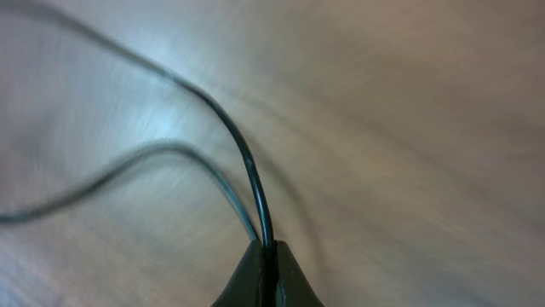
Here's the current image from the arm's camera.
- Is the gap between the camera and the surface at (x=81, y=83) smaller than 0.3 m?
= Yes.
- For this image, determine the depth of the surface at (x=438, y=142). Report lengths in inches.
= 5.5
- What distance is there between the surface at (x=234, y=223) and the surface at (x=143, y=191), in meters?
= 0.050
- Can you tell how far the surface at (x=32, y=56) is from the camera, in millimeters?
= 163
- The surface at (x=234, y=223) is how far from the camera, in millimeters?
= 136
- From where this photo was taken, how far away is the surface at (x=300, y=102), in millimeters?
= 148
